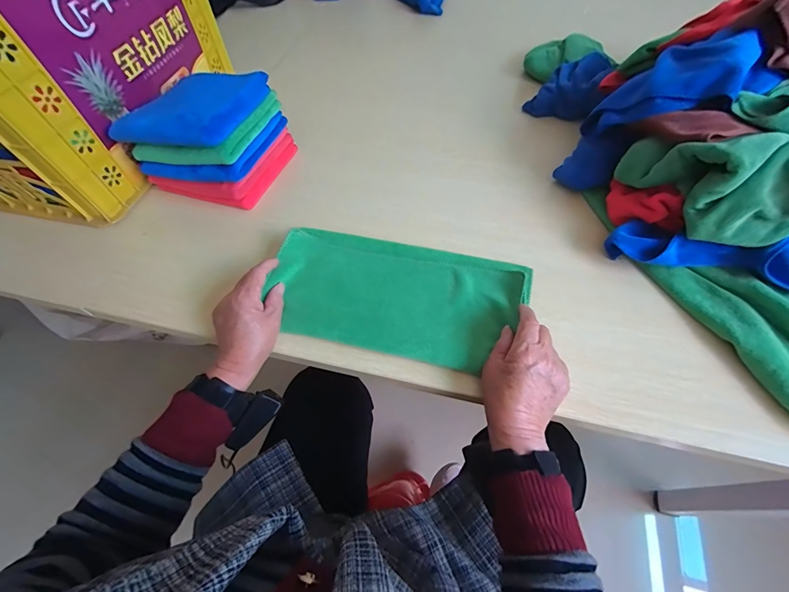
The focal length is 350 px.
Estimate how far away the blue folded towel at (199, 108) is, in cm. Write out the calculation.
Opposite edges: (108, 134), (267, 75)
True size ≈ 24.7 cm
Size in the image = sqrt((267 - 108)^2 + (134 - 75)^2) = 170 px
Distance from the camera = focal length * true size / size in the image = 350 * 24.7 / 170 = 50.9 cm
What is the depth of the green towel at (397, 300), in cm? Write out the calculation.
Opposite edges: (268, 275), (514, 324)
True size ≈ 32.3 cm
Size in the image = sqrt((514 - 268)^2 + (324 - 275)^2) = 251 px
Distance from the camera = focal length * true size / size in the image = 350 * 32.3 / 251 = 45.0 cm
